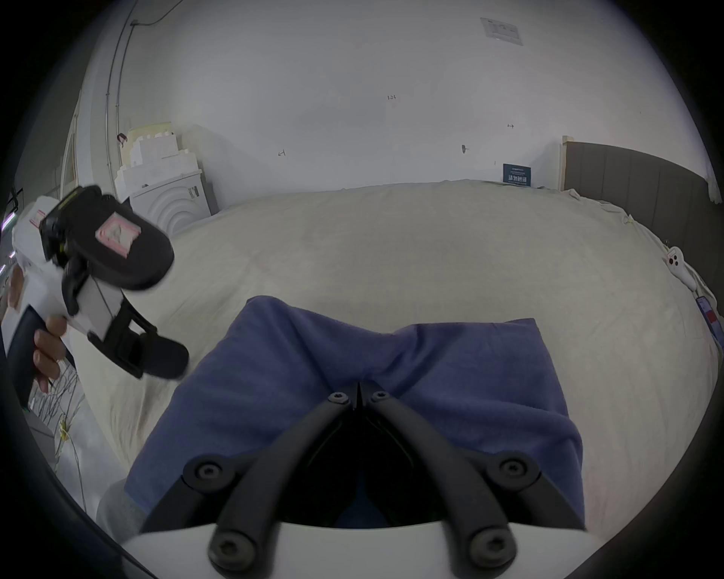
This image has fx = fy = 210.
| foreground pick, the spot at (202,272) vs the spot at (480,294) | the spot at (480,294) |
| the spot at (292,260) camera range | 12 inches |
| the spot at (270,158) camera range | 41 inches |
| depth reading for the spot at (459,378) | 5 inches |
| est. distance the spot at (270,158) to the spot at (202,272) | 42 inches |
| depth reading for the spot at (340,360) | 5 inches |
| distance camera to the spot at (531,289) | 7 inches |
